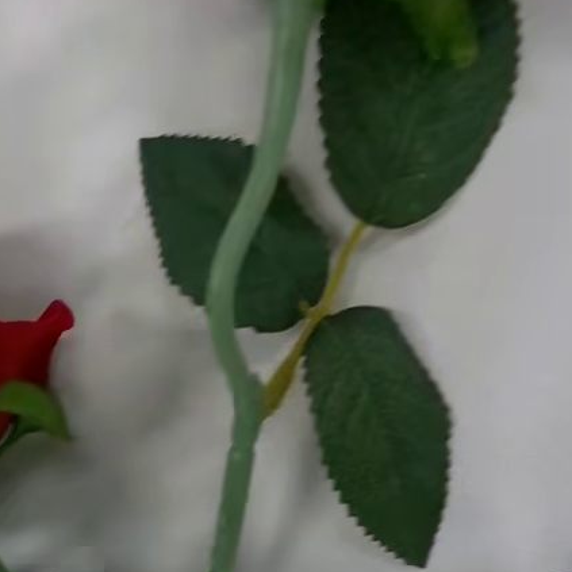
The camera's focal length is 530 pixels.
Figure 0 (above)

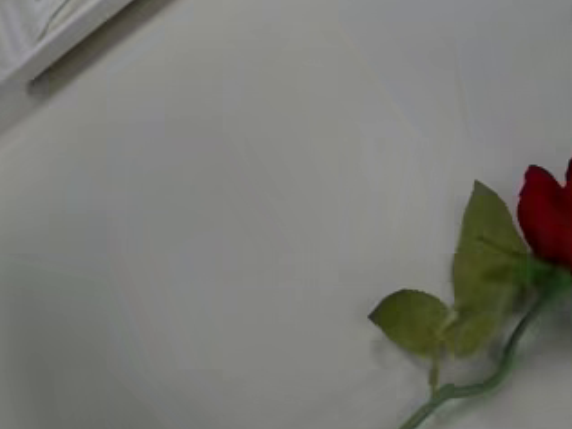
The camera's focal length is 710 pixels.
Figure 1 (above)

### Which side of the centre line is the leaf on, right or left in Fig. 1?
right

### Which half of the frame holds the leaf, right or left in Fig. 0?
right

